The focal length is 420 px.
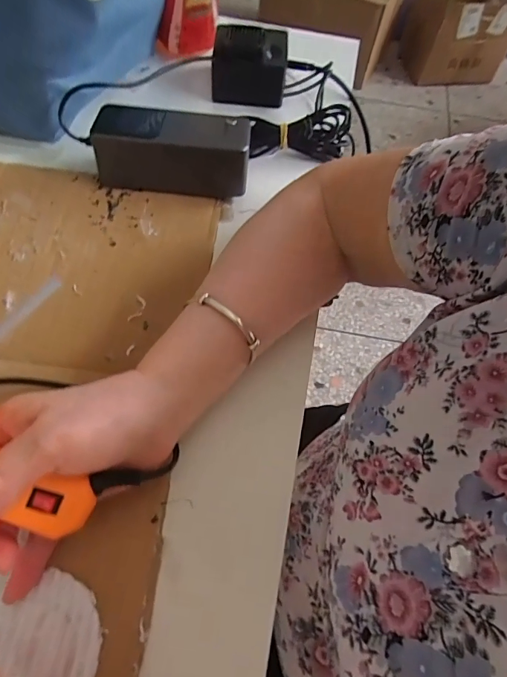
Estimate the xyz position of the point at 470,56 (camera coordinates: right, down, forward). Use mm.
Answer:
(908, -1182, 1766)

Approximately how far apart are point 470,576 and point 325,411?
1.120 ft

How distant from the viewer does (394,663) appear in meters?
0.189

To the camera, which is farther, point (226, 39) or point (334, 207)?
point (226, 39)

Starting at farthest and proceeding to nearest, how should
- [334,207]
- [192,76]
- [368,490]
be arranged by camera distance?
[192,76], [334,207], [368,490]

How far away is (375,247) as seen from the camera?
301mm

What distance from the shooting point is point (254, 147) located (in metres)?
0.409

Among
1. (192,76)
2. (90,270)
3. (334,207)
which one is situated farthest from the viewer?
(192,76)

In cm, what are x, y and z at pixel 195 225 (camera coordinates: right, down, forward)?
(-5.0, -9.7, 36.3)

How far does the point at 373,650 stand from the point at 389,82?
2279 mm

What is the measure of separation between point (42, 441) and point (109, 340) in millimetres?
127

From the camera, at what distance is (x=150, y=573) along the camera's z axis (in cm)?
24.3

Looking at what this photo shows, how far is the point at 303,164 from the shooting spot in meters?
0.424

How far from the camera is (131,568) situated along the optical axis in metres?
0.241

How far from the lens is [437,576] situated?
0.639 feet

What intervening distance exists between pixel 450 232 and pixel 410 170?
5.0 cm

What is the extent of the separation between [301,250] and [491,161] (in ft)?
0.384

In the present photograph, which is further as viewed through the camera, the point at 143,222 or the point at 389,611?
the point at 143,222

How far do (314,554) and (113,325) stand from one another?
0.221 meters

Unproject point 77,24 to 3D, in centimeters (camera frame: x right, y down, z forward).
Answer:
(-14.9, -26.5, 35.7)

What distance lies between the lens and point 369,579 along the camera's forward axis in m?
0.215

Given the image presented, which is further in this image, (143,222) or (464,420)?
(143,222)

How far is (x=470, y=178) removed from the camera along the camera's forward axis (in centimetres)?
22.1
